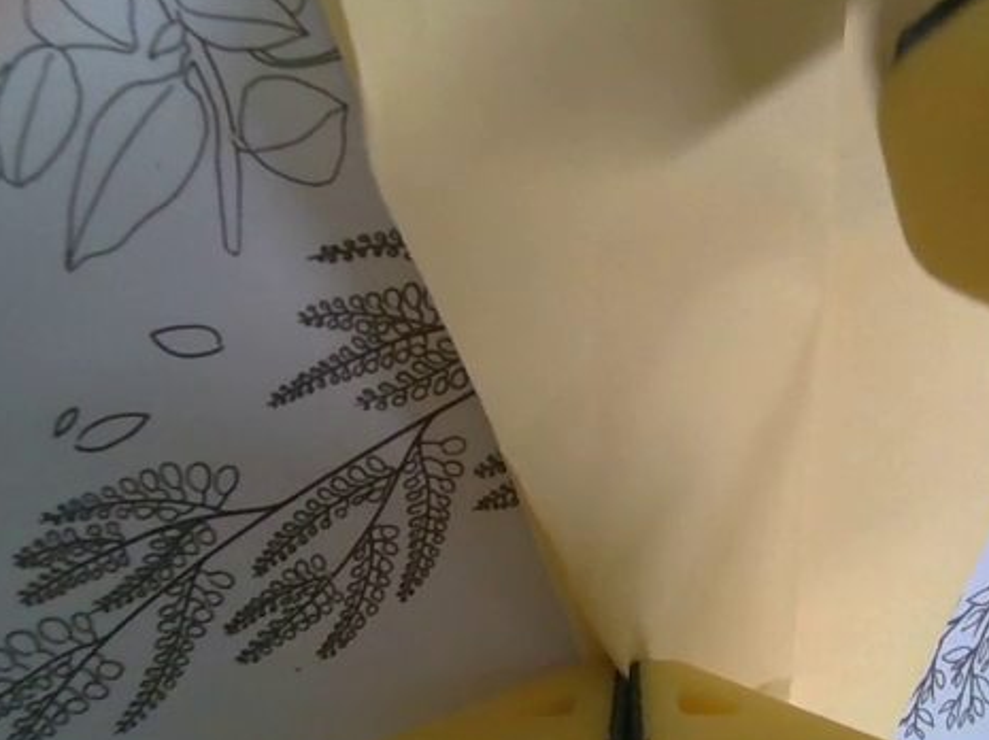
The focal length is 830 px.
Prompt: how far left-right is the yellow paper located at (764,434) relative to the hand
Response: right 1.5 centimeters

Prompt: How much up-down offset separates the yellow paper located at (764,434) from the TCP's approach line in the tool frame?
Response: up 2.9 centimeters

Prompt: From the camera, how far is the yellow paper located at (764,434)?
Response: 9.0 centimeters

